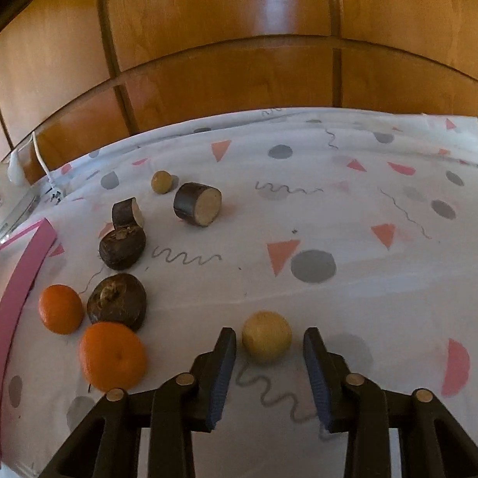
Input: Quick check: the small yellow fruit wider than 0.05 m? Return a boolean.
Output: False
